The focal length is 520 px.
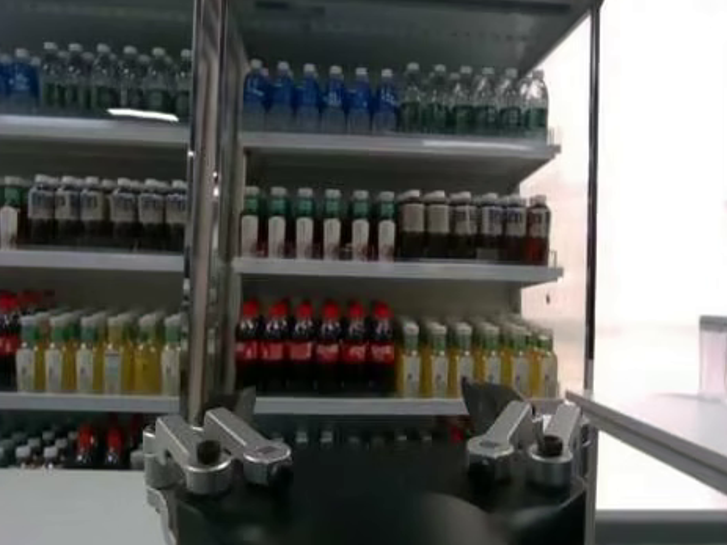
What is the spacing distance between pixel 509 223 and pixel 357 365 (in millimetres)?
558

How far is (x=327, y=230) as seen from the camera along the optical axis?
1.372 metres

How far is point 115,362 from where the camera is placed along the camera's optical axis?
1291 millimetres

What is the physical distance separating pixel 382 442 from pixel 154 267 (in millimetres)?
777

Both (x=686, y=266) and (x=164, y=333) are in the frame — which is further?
(x=686, y=266)

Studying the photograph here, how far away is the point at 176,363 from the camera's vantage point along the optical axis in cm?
130.4

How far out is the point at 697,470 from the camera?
32.10 inches

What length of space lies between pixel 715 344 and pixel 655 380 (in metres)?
0.941

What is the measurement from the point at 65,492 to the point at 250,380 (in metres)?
0.790

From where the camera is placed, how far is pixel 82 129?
4.312 ft

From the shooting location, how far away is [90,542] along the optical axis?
0.451m

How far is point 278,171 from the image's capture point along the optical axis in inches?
63.41

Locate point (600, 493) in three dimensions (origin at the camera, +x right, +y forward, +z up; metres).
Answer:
(0.901, 1.976, -0.842)

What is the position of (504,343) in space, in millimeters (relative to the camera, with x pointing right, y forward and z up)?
(376, 1396, -189)

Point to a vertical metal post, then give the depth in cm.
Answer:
(206,192), 120.0 cm

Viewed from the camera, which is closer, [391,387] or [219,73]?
[219,73]

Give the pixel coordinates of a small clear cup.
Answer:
(715,352)

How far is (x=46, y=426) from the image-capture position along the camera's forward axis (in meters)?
1.463

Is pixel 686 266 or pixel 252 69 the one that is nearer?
pixel 252 69
